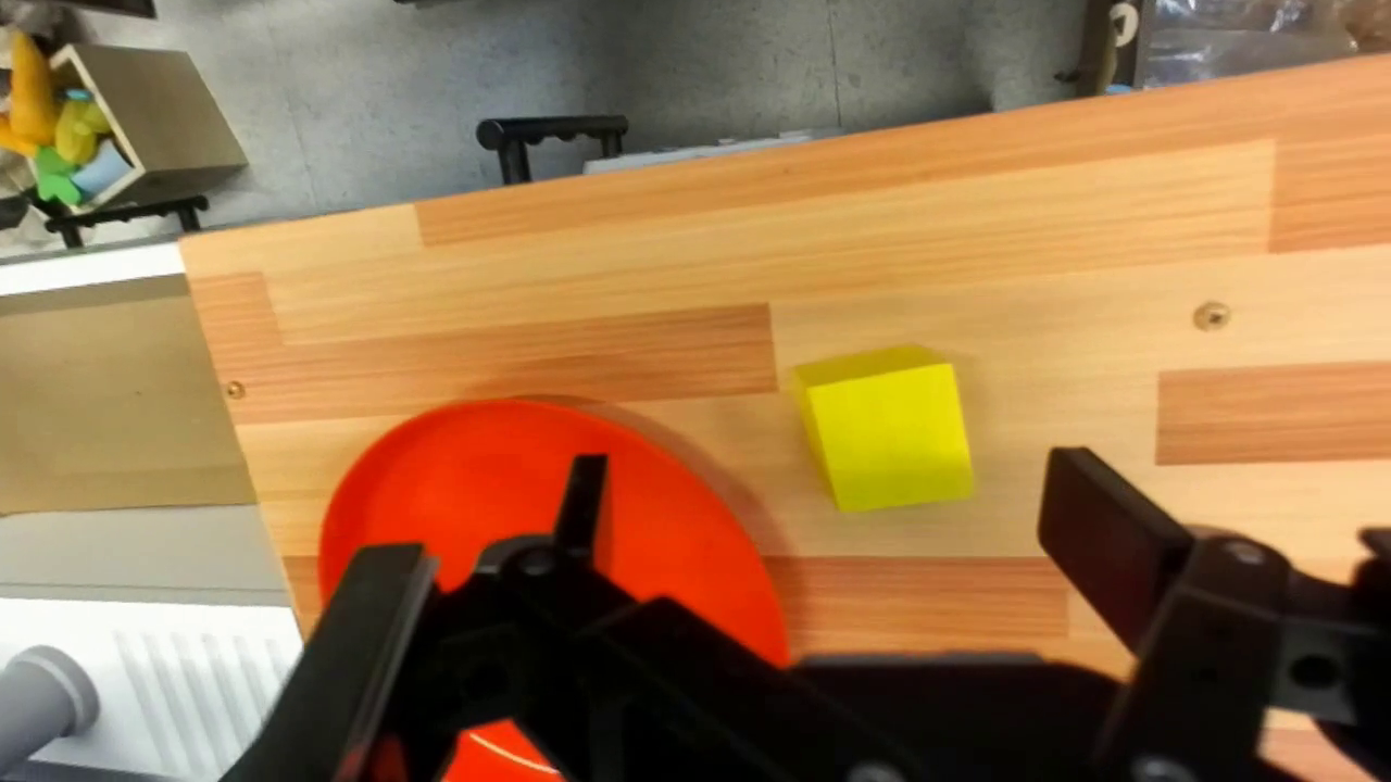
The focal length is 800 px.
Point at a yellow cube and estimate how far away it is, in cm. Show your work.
Location: (876, 398)
Edges: (870, 352), (898, 505)
Span in the image = √((898 − 870)² + (505 − 352)²) = 156 px
Real span ≈ 4.5 cm
Distance = focal length × real span ÷ span in the image = 800 × 4.5 ÷ 156 = 23.1 cm
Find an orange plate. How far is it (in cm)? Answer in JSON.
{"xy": [456, 484], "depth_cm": 30.1}
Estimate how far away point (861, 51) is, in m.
0.803
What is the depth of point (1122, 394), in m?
0.231
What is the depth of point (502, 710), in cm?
11.5
